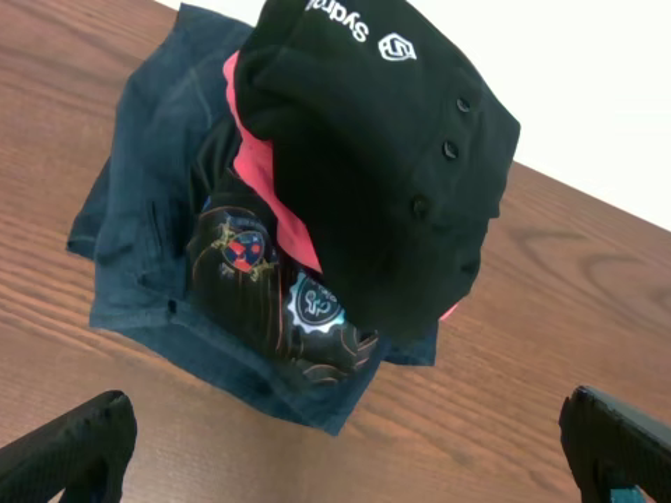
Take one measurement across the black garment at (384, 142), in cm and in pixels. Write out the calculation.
True span: about 15.3 cm
Edges: (282, 201), (485, 86)
Span in the image = sqrt((485 - 282)^2 + (201 - 86)^2) = 233 px
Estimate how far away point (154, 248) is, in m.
0.31
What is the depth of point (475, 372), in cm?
43.8
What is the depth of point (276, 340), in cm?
33.0
